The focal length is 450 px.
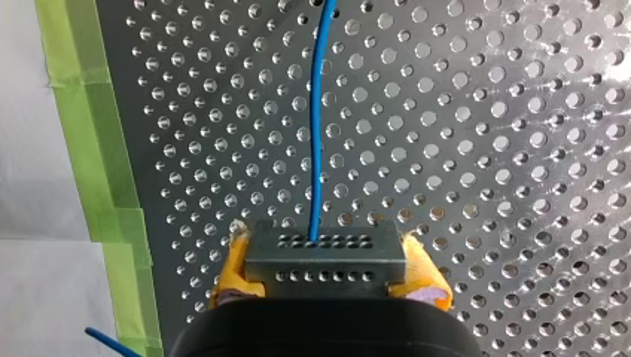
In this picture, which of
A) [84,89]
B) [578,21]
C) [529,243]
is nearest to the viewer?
[578,21]

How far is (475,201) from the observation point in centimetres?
27.8

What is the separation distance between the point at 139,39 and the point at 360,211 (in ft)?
0.629

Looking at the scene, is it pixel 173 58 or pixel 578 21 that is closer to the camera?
pixel 578 21

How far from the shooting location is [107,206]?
13.49 inches

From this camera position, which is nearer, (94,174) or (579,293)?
(579,293)

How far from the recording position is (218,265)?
13.03 inches

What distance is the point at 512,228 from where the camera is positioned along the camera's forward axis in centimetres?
27.6

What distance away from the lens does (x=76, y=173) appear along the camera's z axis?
34.3 centimetres

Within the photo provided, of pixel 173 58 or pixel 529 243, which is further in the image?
pixel 173 58

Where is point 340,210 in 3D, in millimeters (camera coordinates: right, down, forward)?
(15, 13, 300)

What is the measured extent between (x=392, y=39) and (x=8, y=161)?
313 mm

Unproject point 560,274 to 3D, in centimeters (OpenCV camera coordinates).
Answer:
(14.9, 5.1, 27.6)

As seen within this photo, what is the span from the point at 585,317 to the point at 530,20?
0.182m

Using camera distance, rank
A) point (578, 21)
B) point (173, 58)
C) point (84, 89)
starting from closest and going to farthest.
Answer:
point (578, 21)
point (173, 58)
point (84, 89)

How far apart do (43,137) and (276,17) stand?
205mm

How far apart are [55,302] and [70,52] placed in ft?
0.682

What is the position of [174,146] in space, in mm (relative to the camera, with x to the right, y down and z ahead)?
(-101, -32, 319)

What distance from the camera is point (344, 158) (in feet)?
0.958

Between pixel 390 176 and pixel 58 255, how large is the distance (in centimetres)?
27.7

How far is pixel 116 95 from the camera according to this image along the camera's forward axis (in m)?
0.321

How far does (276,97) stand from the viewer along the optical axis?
11.56 inches

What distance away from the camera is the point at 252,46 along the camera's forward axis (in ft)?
0.953
